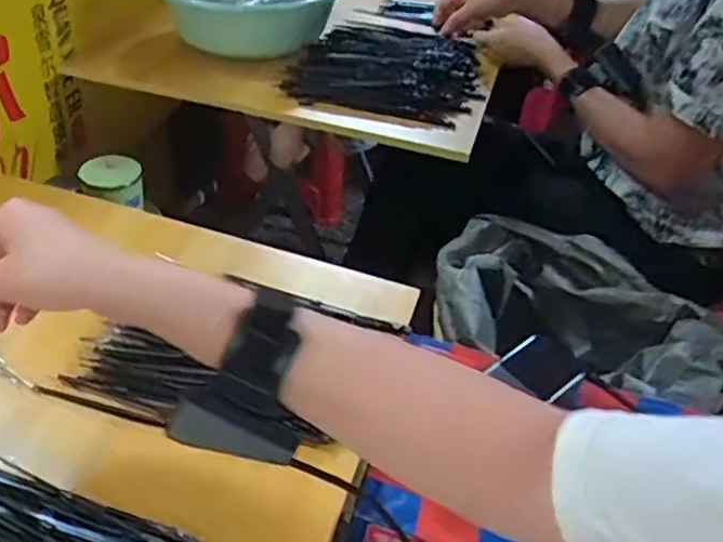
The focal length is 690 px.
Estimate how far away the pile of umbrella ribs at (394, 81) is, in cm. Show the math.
Endpoints: (288, 65), (484, 97)
Physical size ≈ 28.8 cm
Apparent size = √((484 - 288)² + (97 - 65)²) = 199 px
Depth = focal length · physical size / apparent size = 690 · 28.8 / 199 = 99.9 cm
